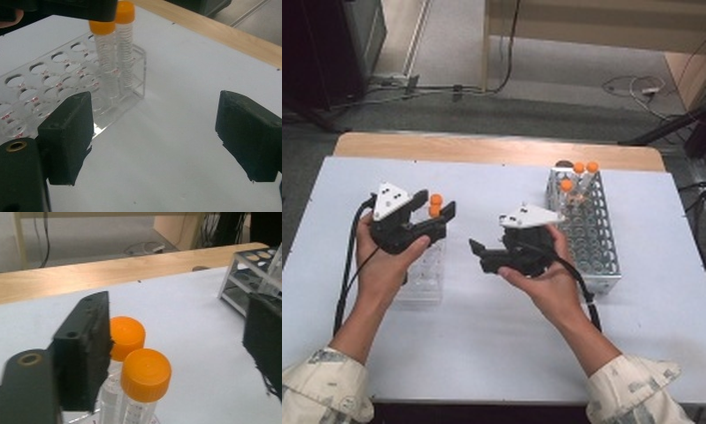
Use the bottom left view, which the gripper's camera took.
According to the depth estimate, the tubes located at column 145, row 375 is 4.1 inches from the camera.
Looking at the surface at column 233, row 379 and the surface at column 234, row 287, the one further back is the surface at column 234, row 287.
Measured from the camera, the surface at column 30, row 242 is 70.2 inches away.
